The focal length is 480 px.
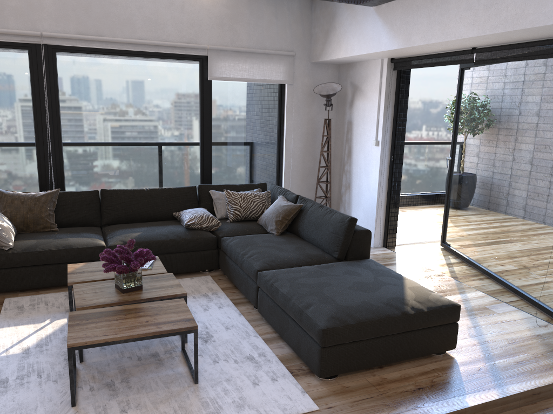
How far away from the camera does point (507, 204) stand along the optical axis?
4.34 m

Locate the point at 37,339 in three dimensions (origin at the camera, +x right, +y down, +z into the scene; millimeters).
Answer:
(-1548, 811, 3102)

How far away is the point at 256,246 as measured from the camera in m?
4.01

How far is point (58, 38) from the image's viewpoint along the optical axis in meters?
4.61

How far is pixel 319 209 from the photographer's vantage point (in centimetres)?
420

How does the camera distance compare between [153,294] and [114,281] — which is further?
[114,281]

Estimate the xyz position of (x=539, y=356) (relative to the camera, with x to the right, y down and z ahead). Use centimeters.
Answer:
(170, 92, 309)

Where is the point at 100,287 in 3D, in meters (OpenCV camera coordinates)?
(-1.13, 0.47, 3.08)

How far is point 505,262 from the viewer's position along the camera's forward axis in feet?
14.3

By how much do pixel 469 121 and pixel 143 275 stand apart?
3675 millimetres

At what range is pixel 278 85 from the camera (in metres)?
5.69

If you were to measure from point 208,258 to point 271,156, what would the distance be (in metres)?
1.92

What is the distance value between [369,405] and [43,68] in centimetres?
419

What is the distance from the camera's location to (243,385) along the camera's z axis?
8.72 feet

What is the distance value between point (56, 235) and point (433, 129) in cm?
4091

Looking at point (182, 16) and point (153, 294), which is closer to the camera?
point (153, 294)

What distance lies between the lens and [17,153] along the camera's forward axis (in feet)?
15.6

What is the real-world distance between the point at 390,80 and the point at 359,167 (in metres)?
1.04

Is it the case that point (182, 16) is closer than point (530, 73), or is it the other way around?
point (530, 73)

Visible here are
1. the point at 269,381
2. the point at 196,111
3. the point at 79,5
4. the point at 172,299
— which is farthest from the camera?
the point at 196,111

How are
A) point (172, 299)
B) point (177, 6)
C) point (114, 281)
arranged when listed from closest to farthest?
point (172, 299) → point (114, 281) → point (177, 6)

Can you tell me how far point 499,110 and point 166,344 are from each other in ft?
11.8

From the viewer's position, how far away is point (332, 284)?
3186mm
